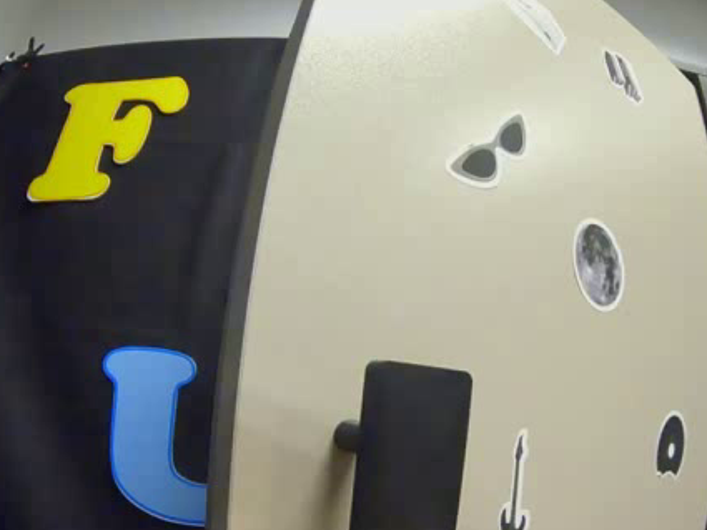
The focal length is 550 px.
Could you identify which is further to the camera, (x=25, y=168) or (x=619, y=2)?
(x=619, y=2)

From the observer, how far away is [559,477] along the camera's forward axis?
8.04 inches

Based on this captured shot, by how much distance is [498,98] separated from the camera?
0.234 meters

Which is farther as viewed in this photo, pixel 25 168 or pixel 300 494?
pixel 25 168

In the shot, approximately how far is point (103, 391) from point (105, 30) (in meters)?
0.984

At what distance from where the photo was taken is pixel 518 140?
0.234 meters

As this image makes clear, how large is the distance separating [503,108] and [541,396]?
0.148 metres

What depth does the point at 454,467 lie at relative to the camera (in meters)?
0.123

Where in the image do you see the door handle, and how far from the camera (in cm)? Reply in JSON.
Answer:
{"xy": [405, 517], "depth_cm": 11.5}

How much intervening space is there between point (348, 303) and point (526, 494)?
119mm

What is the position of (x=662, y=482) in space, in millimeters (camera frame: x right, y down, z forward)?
(181, 134, 248)

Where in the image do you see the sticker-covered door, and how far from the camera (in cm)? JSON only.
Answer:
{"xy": [478, 353], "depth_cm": 19.2}

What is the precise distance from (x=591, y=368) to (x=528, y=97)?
153mm

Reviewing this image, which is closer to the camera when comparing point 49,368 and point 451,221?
point 451,221

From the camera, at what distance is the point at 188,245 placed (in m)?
0.864

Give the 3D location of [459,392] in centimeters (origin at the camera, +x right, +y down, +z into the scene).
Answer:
(2.7, 3.6, 13.0)

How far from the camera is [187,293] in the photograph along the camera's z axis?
0.837 m

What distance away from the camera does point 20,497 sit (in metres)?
0.713

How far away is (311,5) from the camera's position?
0.195m
